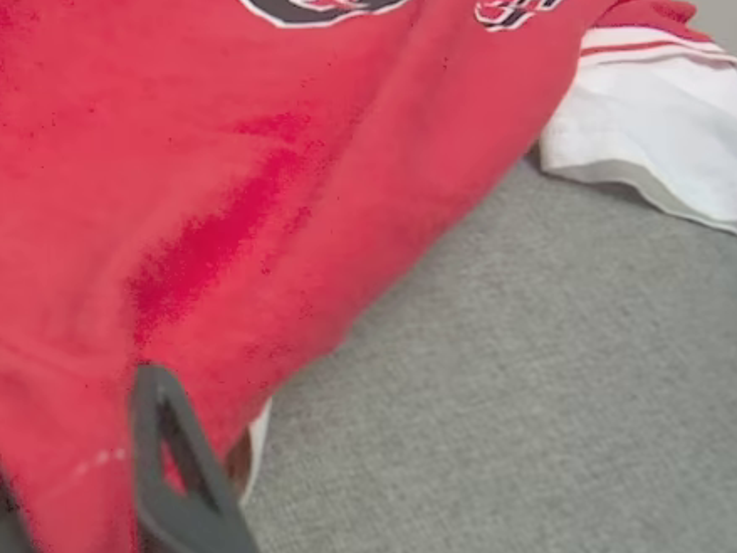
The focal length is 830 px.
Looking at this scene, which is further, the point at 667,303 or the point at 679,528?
the point at 667,303

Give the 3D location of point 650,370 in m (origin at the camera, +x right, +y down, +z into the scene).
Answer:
(0.069, 0.025, 0.233)

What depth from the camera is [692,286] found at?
0.271 metres

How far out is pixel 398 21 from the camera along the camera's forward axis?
0.241m

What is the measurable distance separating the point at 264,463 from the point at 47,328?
2.09 inches

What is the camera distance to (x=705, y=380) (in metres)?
0.241

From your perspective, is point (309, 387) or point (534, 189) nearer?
point (309, 387)

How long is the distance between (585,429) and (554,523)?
31 mm

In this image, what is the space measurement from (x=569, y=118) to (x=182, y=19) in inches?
5.16

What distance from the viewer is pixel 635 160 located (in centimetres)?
28.5

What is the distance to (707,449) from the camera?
0.725ft

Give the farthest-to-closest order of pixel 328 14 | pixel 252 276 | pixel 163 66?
pixel 328 14
pixel 163 66
pixel 252 276

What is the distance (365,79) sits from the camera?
21.7 cm

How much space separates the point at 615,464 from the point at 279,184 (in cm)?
9.9

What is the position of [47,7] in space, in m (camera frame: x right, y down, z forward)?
(-0.080, -0.069, 0.200)

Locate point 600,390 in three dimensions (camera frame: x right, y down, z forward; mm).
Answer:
(54, 28, 218)

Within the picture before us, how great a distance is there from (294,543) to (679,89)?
0.249 meters

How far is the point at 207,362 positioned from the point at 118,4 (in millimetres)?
124

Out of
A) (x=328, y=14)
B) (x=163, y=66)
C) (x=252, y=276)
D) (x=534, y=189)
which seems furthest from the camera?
(x=534, y=189)

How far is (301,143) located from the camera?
19.3cm

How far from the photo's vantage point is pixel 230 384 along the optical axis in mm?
138

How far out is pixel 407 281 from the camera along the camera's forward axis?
8.45 inches

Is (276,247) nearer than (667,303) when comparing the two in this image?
Yes
